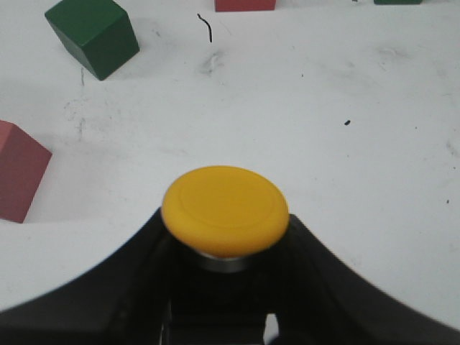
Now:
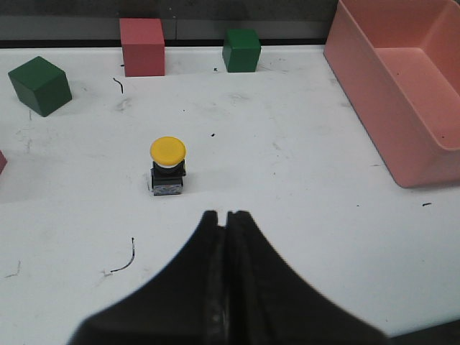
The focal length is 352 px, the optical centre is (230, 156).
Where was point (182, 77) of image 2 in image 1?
[301, 13]
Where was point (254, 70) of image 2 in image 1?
[419, 1]
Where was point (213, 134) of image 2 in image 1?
[347, 122]
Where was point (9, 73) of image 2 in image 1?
[47, 14]
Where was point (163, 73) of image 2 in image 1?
[272, 6]
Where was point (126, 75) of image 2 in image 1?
[217, 8]
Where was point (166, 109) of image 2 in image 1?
[275, 73]
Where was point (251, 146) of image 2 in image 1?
[410, 148]
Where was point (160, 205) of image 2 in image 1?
hidden
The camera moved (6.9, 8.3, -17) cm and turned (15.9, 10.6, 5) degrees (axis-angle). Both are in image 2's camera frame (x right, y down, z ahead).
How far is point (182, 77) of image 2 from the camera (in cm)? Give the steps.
Same point in image 1: (301, 13)
Lens distortion: small
Corrected for the turn = (301, 13) rotated by (-15.9, -10.6, -5) degrees = (225, 117)
Disparity in x = 225 − 182 = 43 px
Pixels from centre = 225 − 230 = -5 px
Depth = (focal length × move right − pixels from centre × move ahead) / disparity = (352 × 6.9 − (-5) × (-17)) / 43 = (2428.8 − 85) / 43 = 2343.8 / 43 = 54.5 cm
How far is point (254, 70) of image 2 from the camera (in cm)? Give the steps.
Same point in image 1: (419, 1)
Lens distortion: small
Corrected for the turn = (419, 1) rotated by (-15.9, -10.6, -5) degrees = (323, 103)
Disparity in x = 323 − 254 = 69 px
Pixels from centre = 323 − 230 = 93 px
Depth = (focal length × move right − pixels from centre × move ahead) / disparity = (352 × 6.9 − 93 × (-17)) / 69 = (2428.8 − (-1581)) / 69 = 4009.8 / 69 = 58.1 cm
